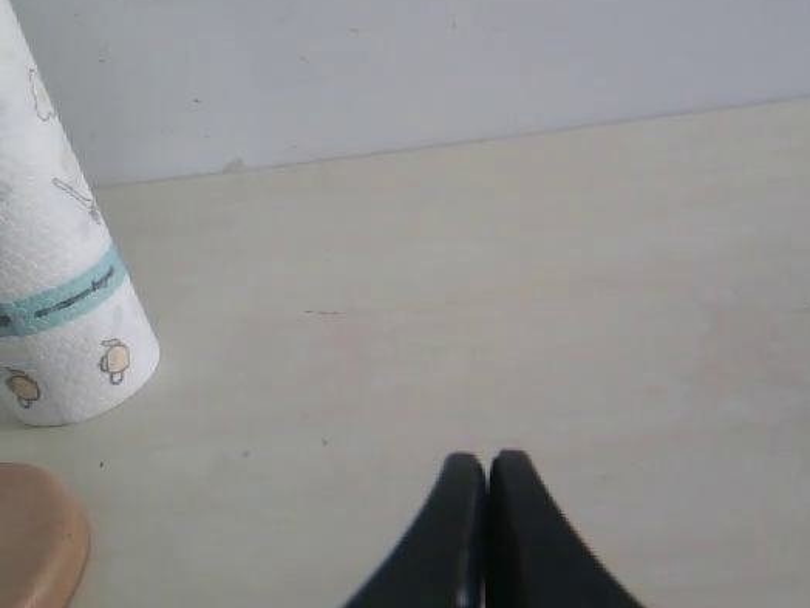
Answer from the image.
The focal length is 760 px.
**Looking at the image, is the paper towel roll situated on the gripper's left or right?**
Left

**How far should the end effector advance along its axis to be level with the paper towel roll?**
Approximately 269 millimeters

